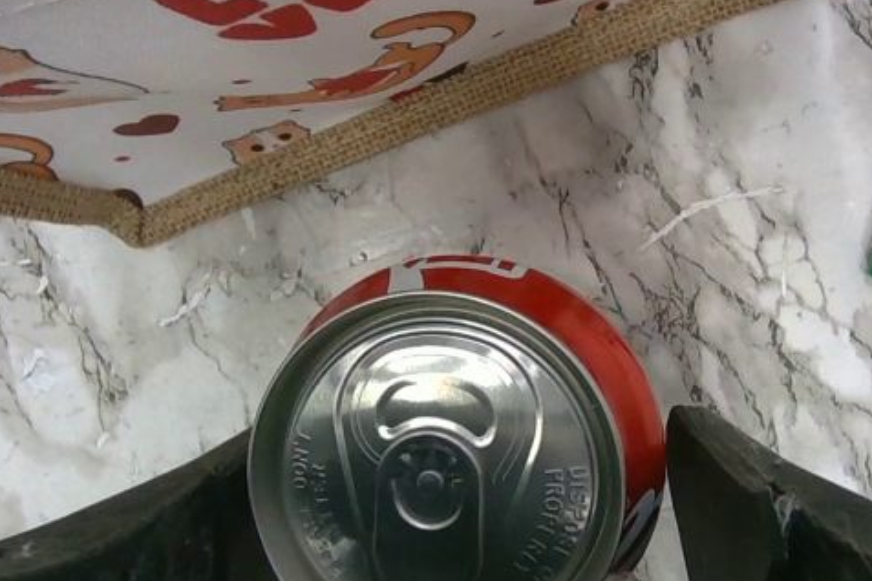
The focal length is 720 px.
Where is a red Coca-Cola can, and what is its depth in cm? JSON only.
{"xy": [456, 477], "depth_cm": 9.9}
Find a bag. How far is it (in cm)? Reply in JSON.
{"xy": [163, 57], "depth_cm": 11.7}
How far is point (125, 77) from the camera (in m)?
0.121
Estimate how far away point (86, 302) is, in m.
0.233
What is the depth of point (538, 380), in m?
0.098
